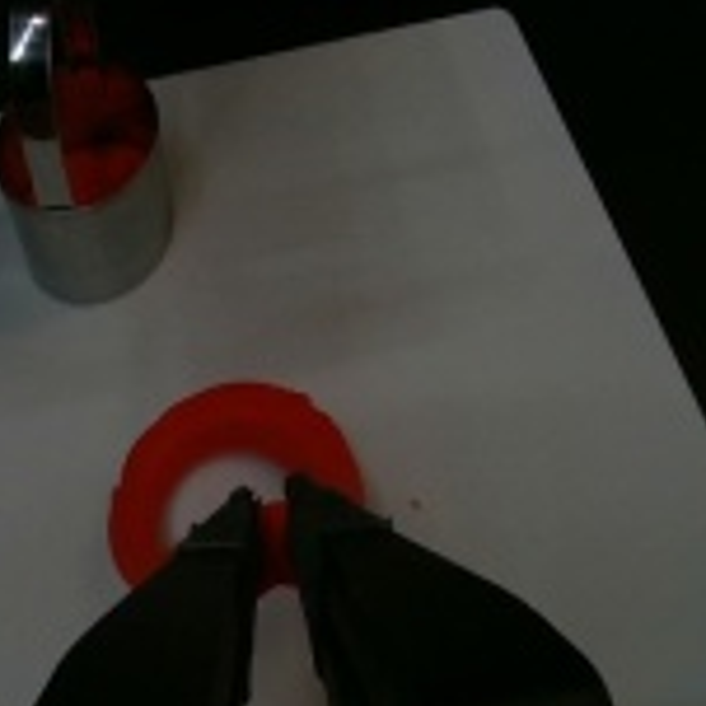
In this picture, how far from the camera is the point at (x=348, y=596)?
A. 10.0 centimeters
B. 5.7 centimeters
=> A
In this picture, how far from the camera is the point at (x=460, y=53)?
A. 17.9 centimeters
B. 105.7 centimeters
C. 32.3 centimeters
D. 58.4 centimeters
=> C
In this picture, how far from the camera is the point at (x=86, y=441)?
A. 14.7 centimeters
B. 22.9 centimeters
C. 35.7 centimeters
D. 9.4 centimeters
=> B
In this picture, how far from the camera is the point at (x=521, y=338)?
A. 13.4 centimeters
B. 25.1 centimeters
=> B
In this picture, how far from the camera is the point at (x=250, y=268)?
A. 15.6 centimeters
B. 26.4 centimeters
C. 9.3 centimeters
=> B
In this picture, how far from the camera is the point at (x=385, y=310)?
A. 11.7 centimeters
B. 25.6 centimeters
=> B
